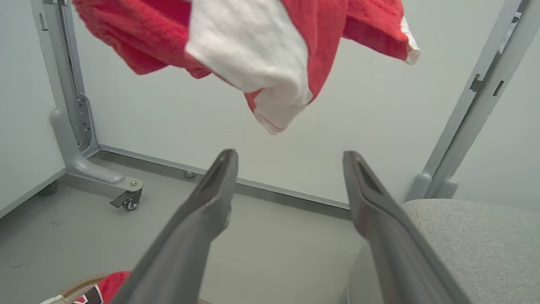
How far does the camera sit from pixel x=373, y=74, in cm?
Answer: Around 58cm.
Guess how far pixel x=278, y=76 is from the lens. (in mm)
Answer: Around 102mm.
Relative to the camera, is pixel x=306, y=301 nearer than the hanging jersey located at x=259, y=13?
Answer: No.
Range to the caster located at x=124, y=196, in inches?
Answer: Around 28in.
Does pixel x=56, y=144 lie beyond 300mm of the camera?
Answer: Yes.
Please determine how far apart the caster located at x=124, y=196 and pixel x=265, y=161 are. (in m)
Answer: Around 0.38m.
